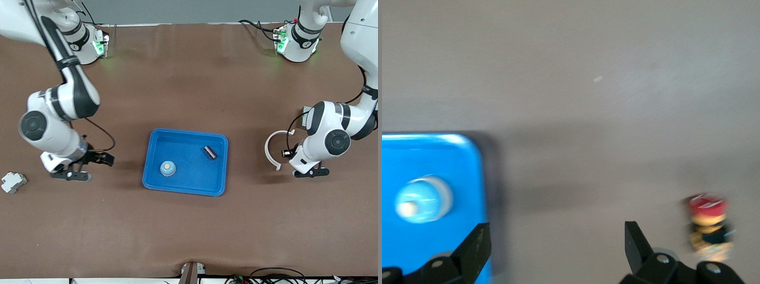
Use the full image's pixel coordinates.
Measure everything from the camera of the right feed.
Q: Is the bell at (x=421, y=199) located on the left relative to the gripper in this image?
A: yep
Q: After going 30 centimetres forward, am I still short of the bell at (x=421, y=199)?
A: nope
